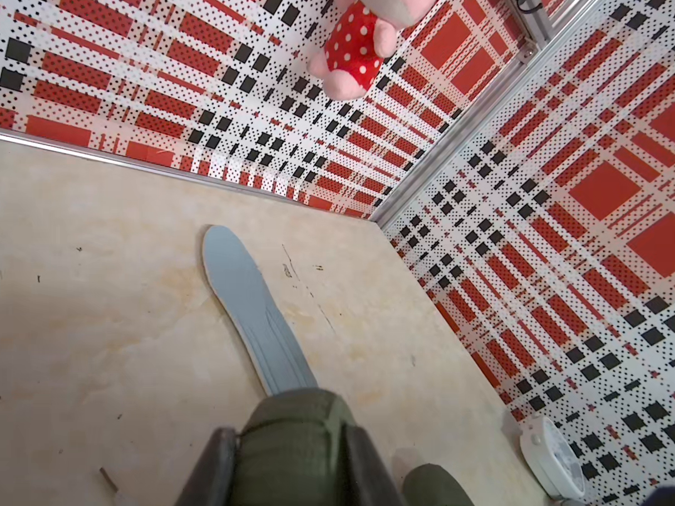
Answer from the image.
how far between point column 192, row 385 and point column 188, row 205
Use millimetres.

about 233mm

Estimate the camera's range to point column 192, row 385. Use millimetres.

about 315mm

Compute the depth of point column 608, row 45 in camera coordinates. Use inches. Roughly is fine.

about 27in

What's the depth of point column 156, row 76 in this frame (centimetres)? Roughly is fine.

about 43cm

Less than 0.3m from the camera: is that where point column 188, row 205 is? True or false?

false

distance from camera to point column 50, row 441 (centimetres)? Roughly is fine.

about 22cm

